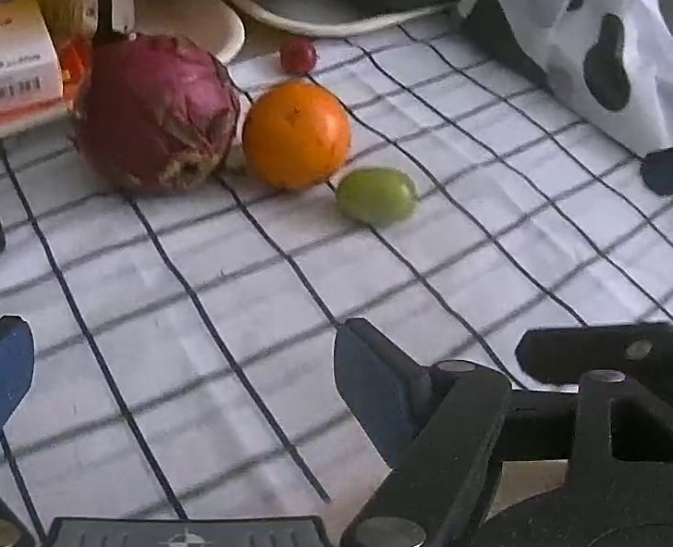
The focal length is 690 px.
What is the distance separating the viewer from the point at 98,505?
221mm

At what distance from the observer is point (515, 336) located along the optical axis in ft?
0.971

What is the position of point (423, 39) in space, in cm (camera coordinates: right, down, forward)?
(6.5, -15.8, 45.6)

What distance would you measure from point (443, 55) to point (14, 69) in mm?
274

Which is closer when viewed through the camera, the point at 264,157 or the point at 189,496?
the point at 189,496

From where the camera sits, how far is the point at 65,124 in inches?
13.79

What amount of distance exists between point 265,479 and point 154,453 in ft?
0.135

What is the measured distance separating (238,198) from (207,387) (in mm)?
108

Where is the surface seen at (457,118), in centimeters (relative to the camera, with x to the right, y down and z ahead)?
(7.3, -8.9, 39.5)

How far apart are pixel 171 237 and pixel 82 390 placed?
89 millimetres

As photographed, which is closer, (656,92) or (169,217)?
(169,217)

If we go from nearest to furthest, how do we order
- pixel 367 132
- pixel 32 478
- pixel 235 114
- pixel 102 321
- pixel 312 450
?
pixel 32 478
pixel 312 450
pixel 102 321
pixel 235 114
pixel 367 132

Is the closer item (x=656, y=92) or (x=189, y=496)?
(x=189, y=496)

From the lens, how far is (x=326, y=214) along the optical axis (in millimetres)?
331

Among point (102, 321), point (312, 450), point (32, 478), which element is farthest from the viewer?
point (102, 321)

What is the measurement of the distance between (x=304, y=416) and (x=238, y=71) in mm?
230

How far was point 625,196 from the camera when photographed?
0.367m

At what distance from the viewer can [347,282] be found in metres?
0.305

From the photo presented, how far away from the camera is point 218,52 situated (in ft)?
1.285

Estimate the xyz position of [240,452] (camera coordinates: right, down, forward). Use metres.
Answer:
(-0.033, 0.066, 0.246)

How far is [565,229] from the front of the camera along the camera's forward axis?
34.3 centimetres

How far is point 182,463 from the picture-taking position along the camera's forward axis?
0.783 feet

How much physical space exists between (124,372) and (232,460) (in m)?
0.056
